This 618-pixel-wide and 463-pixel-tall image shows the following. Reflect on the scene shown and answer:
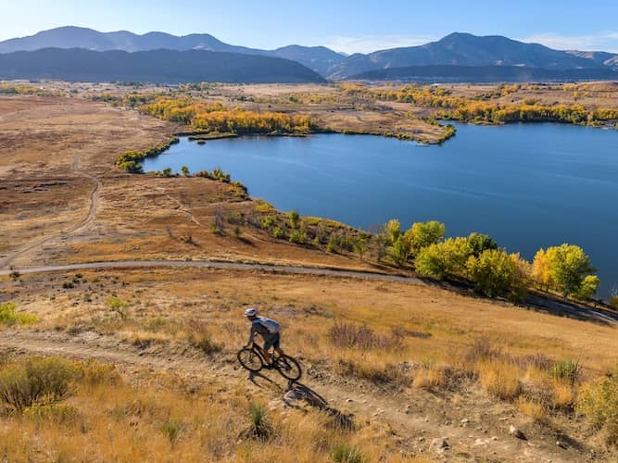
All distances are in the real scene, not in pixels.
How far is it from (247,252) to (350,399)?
45.6 m

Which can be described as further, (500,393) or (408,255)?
(408,255)

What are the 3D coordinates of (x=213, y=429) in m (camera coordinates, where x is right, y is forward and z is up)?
(-1.93, 8.79, -4.01)

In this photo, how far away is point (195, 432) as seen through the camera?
8589 mm

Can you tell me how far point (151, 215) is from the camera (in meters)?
68.6

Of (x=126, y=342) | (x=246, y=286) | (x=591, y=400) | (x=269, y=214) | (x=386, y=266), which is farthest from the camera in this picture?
(x=269, y=214)

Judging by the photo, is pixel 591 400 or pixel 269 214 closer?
pixel 591 400

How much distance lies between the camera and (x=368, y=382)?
11995mm

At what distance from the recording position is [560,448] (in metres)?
8.95

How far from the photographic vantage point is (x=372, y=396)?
1134 centimetres

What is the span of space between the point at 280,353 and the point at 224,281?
31.0 m

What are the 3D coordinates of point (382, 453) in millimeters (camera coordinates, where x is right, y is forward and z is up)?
(1483, 8617, -4485)

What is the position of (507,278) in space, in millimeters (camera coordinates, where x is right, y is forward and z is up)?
(21039, 44714, -4976)

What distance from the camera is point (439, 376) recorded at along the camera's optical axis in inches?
471

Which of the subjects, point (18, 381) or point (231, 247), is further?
point (231, 247)

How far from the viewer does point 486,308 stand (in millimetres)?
38743

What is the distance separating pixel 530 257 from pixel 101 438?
206 feet

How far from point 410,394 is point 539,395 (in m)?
3.28

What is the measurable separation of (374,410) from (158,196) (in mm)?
74970

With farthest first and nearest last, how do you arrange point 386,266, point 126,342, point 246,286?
point 386,266, point 246,286, point 126,342

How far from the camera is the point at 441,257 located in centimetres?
4864

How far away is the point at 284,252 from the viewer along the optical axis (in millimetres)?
57425

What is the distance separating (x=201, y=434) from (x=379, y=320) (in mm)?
23043
